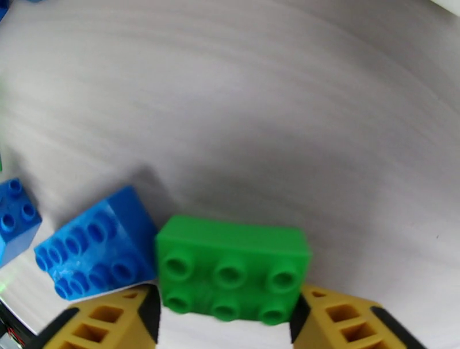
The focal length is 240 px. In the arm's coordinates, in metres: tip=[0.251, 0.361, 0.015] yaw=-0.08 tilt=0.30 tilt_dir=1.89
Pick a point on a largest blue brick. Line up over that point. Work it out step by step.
Largest blue brick: pixel (101, 252)
Spot straight below the gripper: (234, 296)
Gap right in the image ≈ -0.045 m
Gap up in the image ≈ 0.025 m
Image right, in the arm's axes = (cos(yaw), sin(yaw)) = (cos(-0.08), sin(-0.08)) = (0.997, -0.080)
Image up, in the arm's axes = (-sin(yaw), cos(yaw)) = (0.080, 0.997)
Move = gap right × image right + gap up × image up = -0.045 × (0.997, -0.080) + 0.025 × (0.080, 0.997) = (-0.043, 0.029) m
Goal = tip + move = (0.251, 0.361) + (-0.043, 0.029) = (0.208, 0.390) m
Length of the move = √((-0.043)² + 0.029²) = 0.052 m
Lined up to begin with (within 0.02 m)? 0.052 ≥ 0.02, so no
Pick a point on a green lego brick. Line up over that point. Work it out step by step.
Green lego brick: pixel (229, 271)
Spot straight below the gripper: (234, 296)
Gap right in the image ≈ 0.000 m
Gap up in the image ≈ 0.024 m
Image right, in the arm's axes = (cos(yaw), sin(yaw)) = (cos(-0.08), sin(-0.08)) = (0.997, -0.080)
Image up, in the arm's axes = (-sin(yaw), cos(yaw)) = (0.080, 0.997)
Move = gap right × image right + gap up × image up = 0.000 × (0.997, -0.080) + 0.024 × (0.080, 0.997) = (0.002, 0.024) m
Goal = tip + move = (0.251, 0.361) + (0.002, 0.024) = (0.253, 0.385) m
Length of the move = √(0.002² + 0.024²) = 0.024 m
Lined up to begin with (within 0.02 m)? 0.024 ≥ 0.02, so no
